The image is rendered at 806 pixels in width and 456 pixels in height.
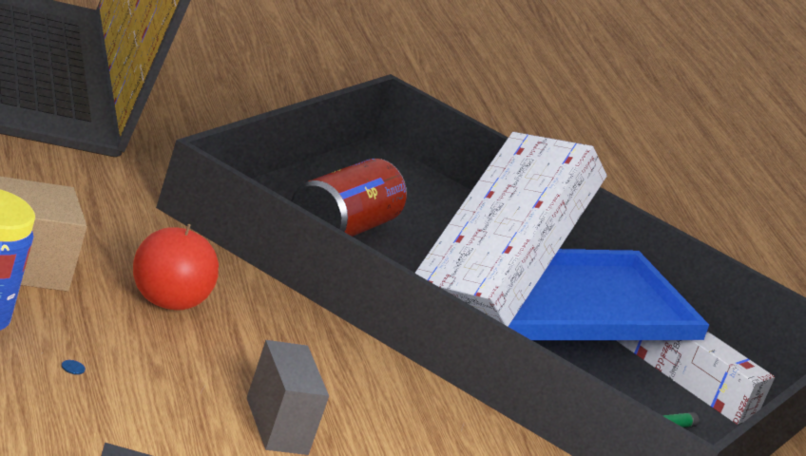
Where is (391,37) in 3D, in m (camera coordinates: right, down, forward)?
(-0.015, -0.239, 2.759)

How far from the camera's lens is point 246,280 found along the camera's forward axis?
205.0 centimetres

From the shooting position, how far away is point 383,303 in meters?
2.015

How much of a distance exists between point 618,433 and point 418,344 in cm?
20.7

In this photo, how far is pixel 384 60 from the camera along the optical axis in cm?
268.0

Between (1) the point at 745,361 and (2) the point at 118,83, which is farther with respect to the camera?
(2) the point at 118,83

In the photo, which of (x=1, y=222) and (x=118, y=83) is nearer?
(x=1, y=222)

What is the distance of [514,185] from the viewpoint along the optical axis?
2.066 metres

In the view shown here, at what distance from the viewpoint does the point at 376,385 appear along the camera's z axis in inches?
76.80

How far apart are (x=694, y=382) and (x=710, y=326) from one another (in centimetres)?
16.8

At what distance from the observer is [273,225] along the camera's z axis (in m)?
2.059

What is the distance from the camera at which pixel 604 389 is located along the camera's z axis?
75.45 inches

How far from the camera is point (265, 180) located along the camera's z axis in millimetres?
2255

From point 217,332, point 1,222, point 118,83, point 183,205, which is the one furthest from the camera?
point 118,83

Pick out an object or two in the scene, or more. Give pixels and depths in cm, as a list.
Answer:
- box (513, 222): 203.2 cm
- coin (73, 367): 181.2 cm

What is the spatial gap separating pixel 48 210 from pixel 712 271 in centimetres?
73.0

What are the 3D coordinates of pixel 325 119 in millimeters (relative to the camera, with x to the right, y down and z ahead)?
(-82, -115, 2326)

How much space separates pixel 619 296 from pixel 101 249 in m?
0.506
